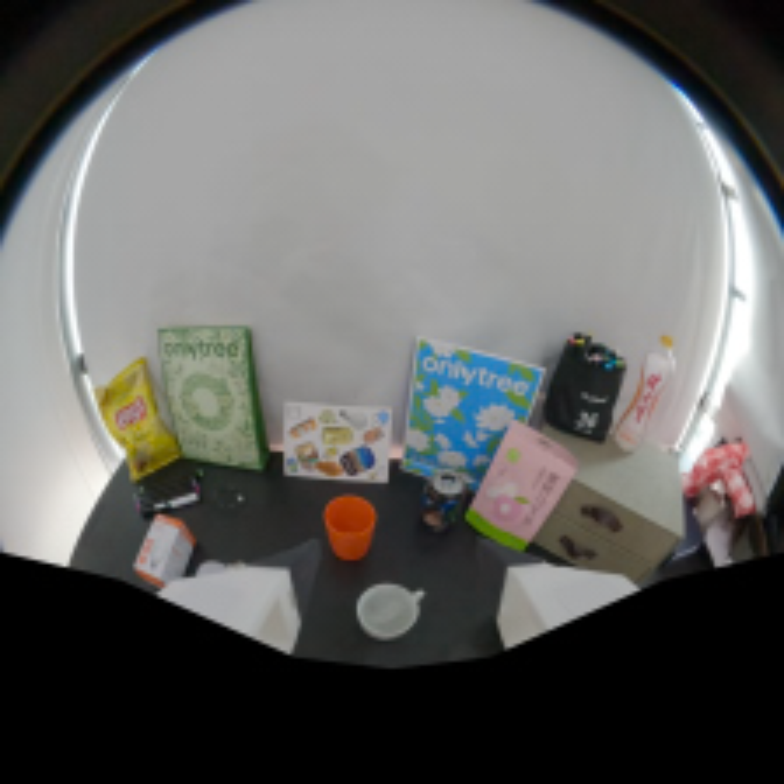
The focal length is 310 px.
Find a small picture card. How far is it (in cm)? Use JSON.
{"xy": [337, 442], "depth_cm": 57.6}
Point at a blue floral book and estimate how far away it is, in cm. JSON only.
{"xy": [467, 407], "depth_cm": 50.2}
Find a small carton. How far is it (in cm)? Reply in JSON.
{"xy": [162, 551], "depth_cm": 30.5}
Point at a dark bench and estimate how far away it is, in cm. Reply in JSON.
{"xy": [264, 509], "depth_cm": 49.7}
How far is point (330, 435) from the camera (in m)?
0.573
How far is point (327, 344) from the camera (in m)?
0.502
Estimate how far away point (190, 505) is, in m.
0.464
